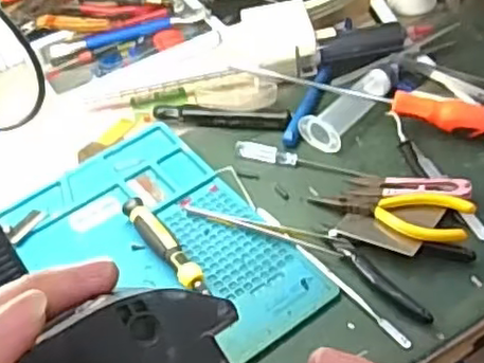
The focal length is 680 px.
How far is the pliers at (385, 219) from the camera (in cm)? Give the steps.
Edges: (312, 201), (476, 209)
Actual size across the view ≈ 13.1 cm
Apparent size = √((476 − 312)² + (209 − 201)²) = 164 px
Depth = focal length × actual size ÷ apparent size = 680 × 13.1 ÷ 164 = 54.3 cm
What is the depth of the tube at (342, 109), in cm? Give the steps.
Edges: (301, 137), (397, 68)
Actual size across the view ≈ 10.8 cm
Apparent size = √((397 − 301)² + (137 − 68)²) = 118 px
Depth = focal length × actual size ÷ apparent size = 680 × 10.8 ÷ 118 = 62.2 cm
